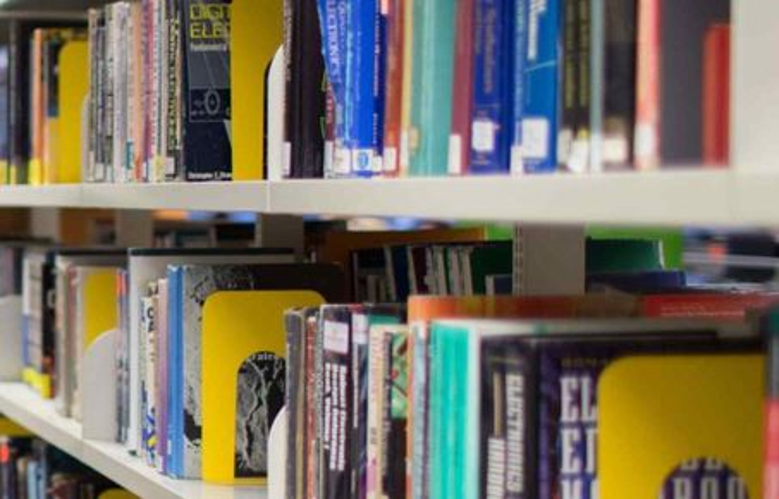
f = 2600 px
Say the depth of the blue book located at x=176, y=374. Answer: 309 centimetres
Say the depth of the shelf upright post located at x=549, y=260. Answer: 255 centimetres
Say the depth of the spot at x=343, y=413. Answer: 255 centimetres
Say the depth of the spot at x=504, y=131. Answer: 227 centimetres
Say the depth of the spot at x=611, y=129. Answer: 209 centimetres
Say the depth of the spot at x=202, y=393. Answer: 304 centimetres
